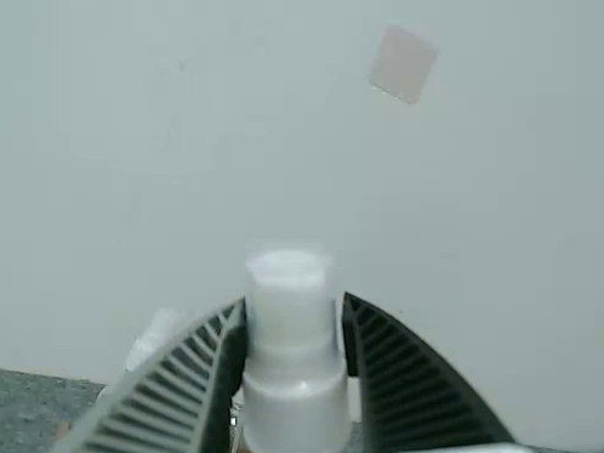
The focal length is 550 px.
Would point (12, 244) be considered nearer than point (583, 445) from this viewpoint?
Yes

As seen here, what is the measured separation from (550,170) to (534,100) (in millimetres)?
75

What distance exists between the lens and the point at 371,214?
52.3cm

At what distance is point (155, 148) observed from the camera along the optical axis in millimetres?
464

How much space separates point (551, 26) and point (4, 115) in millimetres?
477

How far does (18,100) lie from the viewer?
1.422 ft

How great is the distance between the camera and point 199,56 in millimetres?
446

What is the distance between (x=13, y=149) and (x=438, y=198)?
14.73 inches

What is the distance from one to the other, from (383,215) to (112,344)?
11.08 inches

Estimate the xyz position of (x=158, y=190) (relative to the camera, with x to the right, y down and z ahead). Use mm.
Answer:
(-124, -31, 477)

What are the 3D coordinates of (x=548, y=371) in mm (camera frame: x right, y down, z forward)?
(284, 166, 625)

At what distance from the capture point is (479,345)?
23.48 inches

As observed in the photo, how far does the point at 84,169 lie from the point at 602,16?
48.7cm

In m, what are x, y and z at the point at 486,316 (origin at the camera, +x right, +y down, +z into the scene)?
(0.199, 0.097, 0.585)

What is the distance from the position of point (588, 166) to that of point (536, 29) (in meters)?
0.154

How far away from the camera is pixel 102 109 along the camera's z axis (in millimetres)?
447

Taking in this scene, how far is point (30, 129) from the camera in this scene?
44.2 cm

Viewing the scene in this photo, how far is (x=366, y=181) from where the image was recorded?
1.674 feet

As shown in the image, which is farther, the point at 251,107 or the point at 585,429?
the point at 585,429

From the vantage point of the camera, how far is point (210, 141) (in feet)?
1.544

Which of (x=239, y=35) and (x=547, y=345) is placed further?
(x=547, y=345)
